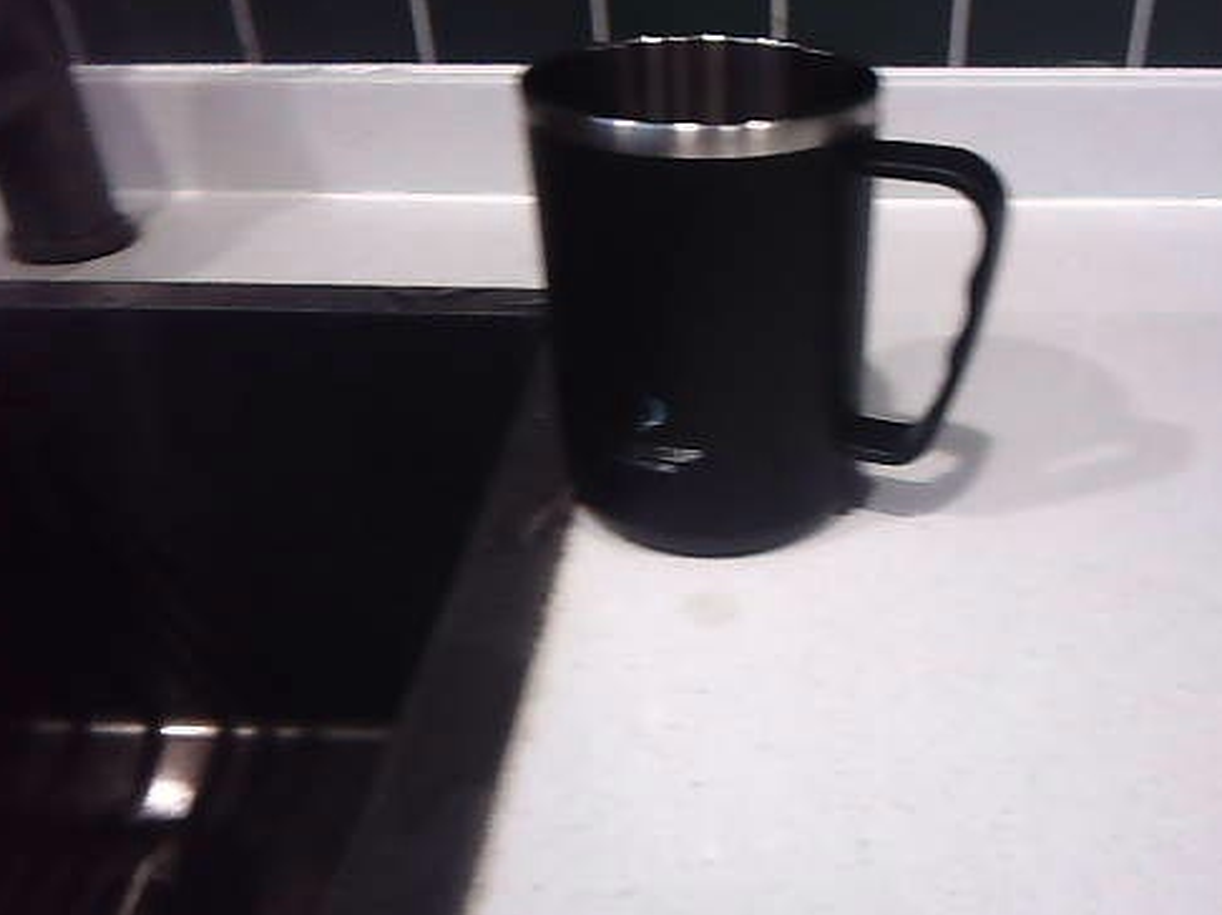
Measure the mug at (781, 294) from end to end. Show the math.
Real size ~ 12.9 cm
Edge pixels: (751, 38), (809, 530)
Size in the image = sqrt((809 - 751)**2 + (530 - 38)**2) = 495 px
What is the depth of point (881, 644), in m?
0.27
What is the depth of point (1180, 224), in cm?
49.9
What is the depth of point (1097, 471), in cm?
33.4
